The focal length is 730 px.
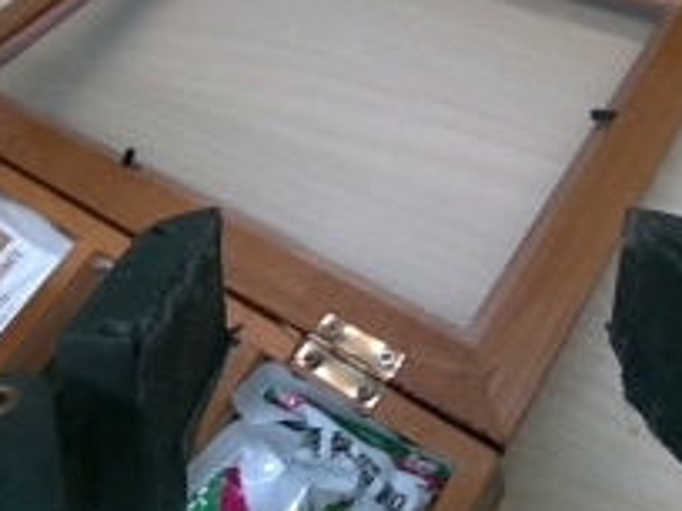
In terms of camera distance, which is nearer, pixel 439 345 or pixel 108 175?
pixel 439 345

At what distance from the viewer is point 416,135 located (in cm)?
26.8

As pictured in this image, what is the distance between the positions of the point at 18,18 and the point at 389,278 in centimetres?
18.6

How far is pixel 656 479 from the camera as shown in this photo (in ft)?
0.658

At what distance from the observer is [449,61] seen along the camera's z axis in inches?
11.03

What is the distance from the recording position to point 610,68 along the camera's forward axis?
0.859 ft

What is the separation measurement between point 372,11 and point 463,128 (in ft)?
0.242

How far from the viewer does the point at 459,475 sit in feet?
0.530

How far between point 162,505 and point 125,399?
0.043ft

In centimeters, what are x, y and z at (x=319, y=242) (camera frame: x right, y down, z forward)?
(-0.7, -0.5, 25.7)

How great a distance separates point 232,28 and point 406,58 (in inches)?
3.23

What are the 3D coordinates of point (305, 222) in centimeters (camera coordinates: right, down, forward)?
(-1.2, -1.2, 26.2)

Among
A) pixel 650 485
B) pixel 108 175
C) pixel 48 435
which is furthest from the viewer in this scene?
pixel 108 175

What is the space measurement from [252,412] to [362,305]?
0.039m

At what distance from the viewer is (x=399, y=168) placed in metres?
0.263

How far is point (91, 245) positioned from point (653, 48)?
18.8cm

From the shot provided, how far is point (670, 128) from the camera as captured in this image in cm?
21.0

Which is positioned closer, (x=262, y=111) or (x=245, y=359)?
(x=245, y=359)

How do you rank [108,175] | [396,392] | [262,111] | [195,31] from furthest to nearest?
[195,31], [262,111], [108,175], [396,392]

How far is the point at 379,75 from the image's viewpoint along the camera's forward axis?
0.284m

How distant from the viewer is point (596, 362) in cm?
21.8

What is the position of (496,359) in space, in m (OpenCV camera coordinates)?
(0.038, 0.025, 0.176)

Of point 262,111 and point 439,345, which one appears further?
point 262,111
